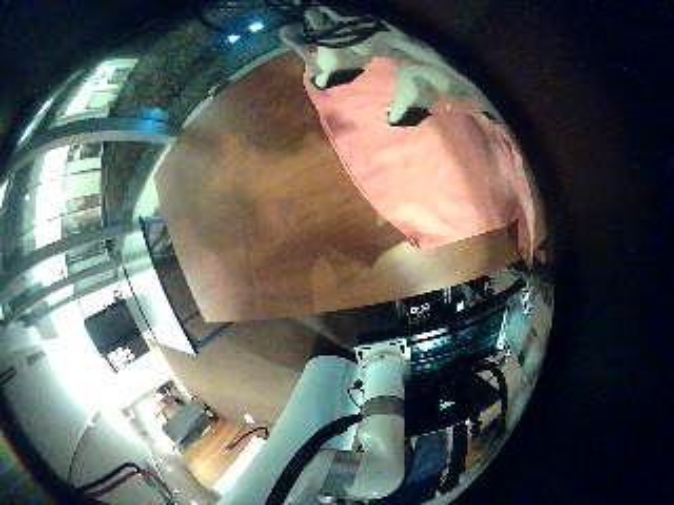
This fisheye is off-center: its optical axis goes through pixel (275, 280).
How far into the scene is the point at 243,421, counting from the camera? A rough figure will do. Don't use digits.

Three thousand four hundred nine millimetres

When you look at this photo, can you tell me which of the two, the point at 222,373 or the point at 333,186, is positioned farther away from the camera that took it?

The point at 222,373

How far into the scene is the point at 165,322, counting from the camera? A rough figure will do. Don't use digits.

Eight hundred twenty-seven millimetres

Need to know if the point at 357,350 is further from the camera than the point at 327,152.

Yes

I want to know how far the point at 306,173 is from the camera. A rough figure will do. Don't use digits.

Two hundred thirty-six millimetres

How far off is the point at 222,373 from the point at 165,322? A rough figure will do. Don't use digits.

Two thousand one hundred ninety-five millimetres

